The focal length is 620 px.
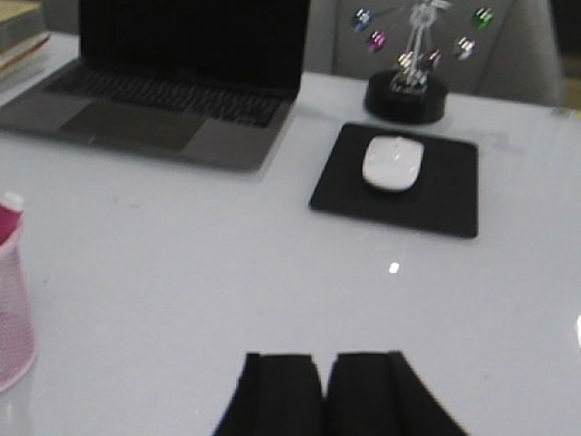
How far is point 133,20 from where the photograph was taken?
2.671ft

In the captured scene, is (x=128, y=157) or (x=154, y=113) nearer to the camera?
(x=128, y=157)

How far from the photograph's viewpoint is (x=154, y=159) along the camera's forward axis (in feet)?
2.160

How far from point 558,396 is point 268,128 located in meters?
0.428

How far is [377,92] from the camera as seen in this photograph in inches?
31.04

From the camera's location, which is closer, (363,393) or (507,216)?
(363,393)

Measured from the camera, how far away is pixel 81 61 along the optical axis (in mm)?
839

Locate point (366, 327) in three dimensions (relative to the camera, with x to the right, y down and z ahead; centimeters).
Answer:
(5.8, 8.3, 46.5)

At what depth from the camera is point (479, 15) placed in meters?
0.747

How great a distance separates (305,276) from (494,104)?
47.7 centimetres

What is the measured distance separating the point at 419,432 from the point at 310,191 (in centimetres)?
54.0

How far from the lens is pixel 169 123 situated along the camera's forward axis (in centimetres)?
70.8

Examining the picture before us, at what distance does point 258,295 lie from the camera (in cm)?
48.9

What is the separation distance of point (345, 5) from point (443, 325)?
676mm

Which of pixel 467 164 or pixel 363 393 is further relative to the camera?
pixel 467 164

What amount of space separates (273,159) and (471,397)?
1.151 feet

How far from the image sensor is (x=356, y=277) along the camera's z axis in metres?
0.516

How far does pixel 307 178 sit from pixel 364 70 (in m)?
0.445

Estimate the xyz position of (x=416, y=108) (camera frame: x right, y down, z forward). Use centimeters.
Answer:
(15.6, -13.7, 77.2)

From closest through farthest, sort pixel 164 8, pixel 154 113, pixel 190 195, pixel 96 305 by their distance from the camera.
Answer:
pixel 96 305 → pixel 190 195 → pixel 154 113 → pixel 164 8

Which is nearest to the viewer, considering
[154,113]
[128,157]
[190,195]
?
[190,195]

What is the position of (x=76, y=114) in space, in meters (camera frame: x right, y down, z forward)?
(-0.238, -0.115, 0.710)

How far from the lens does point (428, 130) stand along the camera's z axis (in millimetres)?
768
